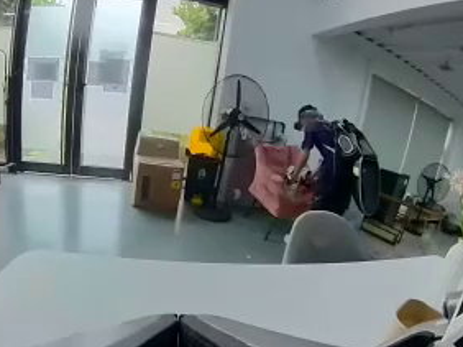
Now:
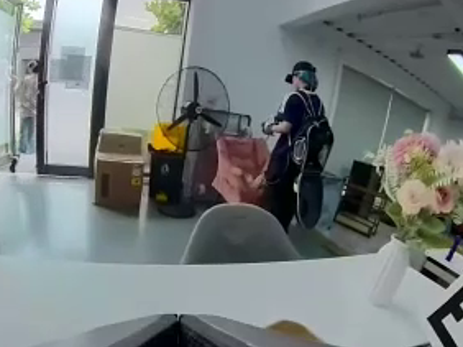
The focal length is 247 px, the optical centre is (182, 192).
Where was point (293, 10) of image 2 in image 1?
[326, 21]
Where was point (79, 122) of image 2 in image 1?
[116, 124]
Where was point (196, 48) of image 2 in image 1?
[233, 55]
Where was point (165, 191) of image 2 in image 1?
[200, 195]
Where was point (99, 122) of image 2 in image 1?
[136, 125]
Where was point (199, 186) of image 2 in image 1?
[234, 191]
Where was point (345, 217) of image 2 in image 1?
[371, 225]
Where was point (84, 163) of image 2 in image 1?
[119, 165]
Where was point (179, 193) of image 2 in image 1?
[214, 197]
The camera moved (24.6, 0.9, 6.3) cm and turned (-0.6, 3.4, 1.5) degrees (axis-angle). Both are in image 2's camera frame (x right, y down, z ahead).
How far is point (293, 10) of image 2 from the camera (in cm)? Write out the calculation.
Match in image 1: (326, 21)
Lens distortion: too large to triangulate
Depth ≈ 251.1 cm
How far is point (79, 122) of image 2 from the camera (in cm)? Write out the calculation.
Match in image 1: (116, 124)
Lens distortion: too large to triangulate
Depth ≈ 293.2 cm
